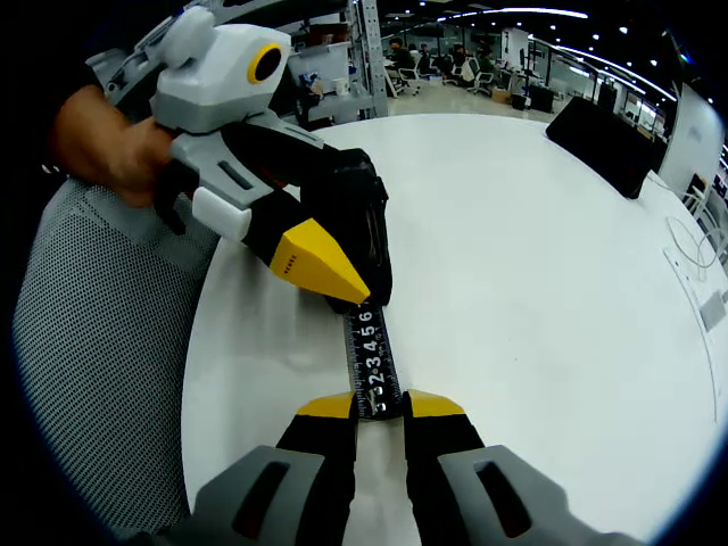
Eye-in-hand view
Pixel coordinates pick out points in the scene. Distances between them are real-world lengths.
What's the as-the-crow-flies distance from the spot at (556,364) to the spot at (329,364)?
Straight-line distance, the spot at (556,364) to the spot at (329,364): 14.9 cm.

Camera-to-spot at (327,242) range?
The distance between the lens and the spot at (327,242) is 11.3 cm.

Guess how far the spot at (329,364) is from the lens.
The distance from the camera to the spot at (329,364) comes out to 14.1 cm.

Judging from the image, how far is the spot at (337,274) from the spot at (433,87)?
Straight-line distance, the spot at (337,274) to the spot at (433,87): 515.7 cm.

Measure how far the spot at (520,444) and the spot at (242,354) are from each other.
Measured point to point, the spot at (520,444) and the spot at (242,354) are 19.0 cm apart.

